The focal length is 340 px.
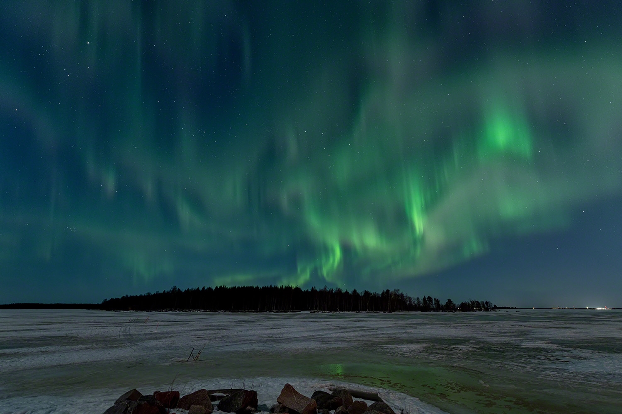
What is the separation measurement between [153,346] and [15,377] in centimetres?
940

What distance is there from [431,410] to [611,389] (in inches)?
310

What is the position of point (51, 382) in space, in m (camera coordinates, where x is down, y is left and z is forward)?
(6.47, 9.55, 12.44)

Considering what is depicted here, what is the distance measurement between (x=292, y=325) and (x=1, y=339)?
2893 centimetres

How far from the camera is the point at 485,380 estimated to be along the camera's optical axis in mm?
13273

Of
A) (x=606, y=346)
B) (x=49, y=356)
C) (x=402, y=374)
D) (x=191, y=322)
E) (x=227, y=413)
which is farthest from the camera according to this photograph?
(x=191, y=322)

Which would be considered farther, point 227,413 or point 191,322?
point 191,322

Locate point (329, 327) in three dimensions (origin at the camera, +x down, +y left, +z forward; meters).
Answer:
(14.60, -2.23, 40.88)

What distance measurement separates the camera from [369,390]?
1138 centimetres

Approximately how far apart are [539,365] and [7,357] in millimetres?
26929

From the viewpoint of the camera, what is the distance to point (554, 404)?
10.3m

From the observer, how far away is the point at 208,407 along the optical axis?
9.06 meters

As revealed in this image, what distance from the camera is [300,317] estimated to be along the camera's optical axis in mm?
73188

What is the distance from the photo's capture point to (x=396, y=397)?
10.7 m

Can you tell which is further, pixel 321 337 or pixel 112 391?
pixel 321 337

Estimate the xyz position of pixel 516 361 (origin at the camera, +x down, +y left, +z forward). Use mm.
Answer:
(7986, -10616, 17453)

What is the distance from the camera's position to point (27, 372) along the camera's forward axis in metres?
14.1

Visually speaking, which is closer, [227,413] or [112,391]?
[227,413]

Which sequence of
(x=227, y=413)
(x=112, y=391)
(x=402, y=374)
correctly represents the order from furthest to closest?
(x=402, y=374) > (x=112, y=391) > (x=227, y=413)

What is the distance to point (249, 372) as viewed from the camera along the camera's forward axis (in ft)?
47.0

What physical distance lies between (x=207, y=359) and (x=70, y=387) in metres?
6.49

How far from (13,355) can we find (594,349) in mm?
35184

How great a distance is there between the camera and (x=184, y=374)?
45.0 ft
